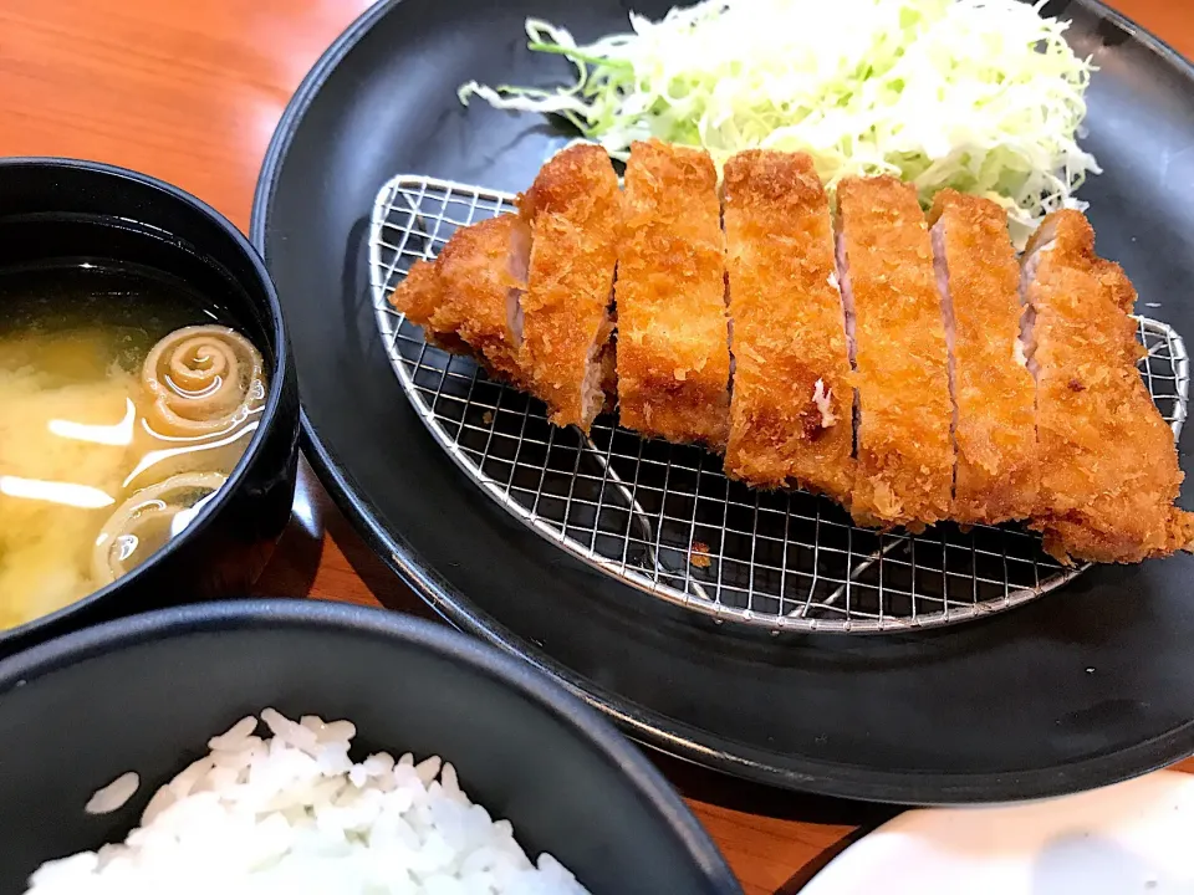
**For this image, is the spot at x=81, y=382 less than 20 cm away from the camera?**
no

**closest to cam between the sliced pork cutlet located at x=894, y=356 and the spot at x=275, y=661?**
the spot at x=275, y=661

**Estimate the distance between the camera and the spot at x=958, y=72.**
35.3 cm

